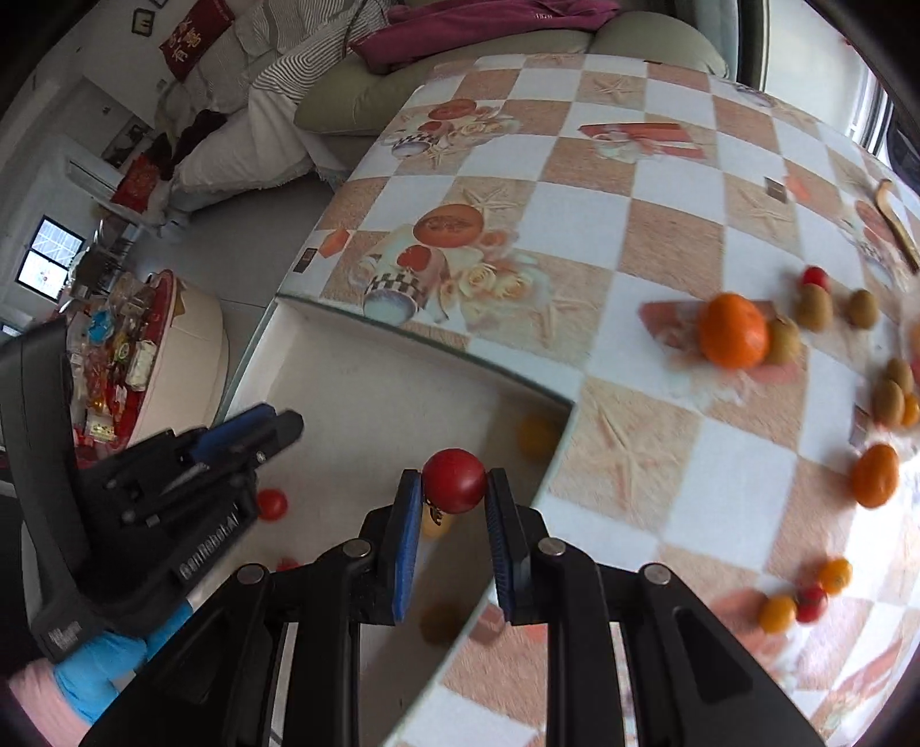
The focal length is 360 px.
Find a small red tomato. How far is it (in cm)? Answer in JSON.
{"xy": [452, 476], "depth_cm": 11.3}
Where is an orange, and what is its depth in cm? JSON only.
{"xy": [733, 328], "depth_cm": 11.8}
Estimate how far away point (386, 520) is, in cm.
9.0
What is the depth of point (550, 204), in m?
0.201
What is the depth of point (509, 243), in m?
0.203
